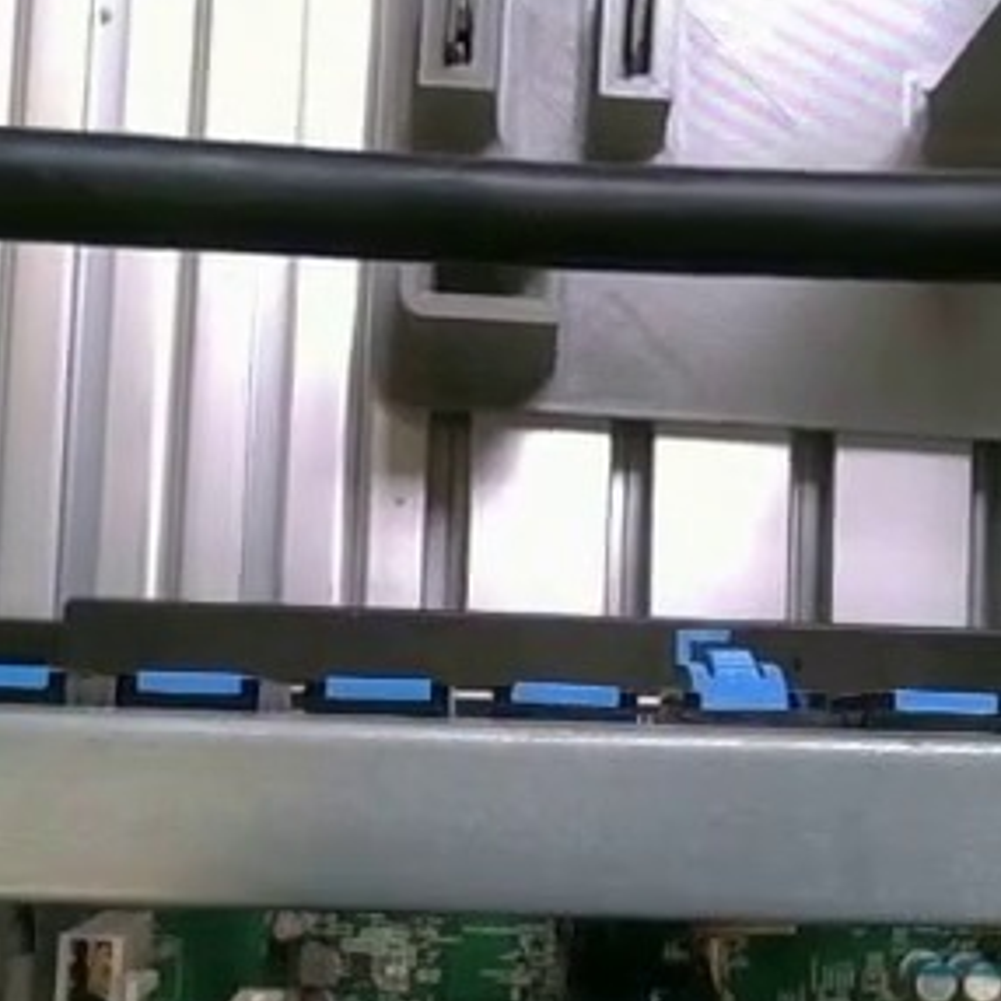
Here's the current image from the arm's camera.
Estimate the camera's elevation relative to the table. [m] 0.298
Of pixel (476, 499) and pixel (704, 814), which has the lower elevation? pixel (476, 499)
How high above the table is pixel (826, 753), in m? 0.172
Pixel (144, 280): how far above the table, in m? 0.000
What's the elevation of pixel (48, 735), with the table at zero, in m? 0.173
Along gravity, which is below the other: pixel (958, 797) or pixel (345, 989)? pixel (345, 989)
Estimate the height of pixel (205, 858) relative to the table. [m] 0.173
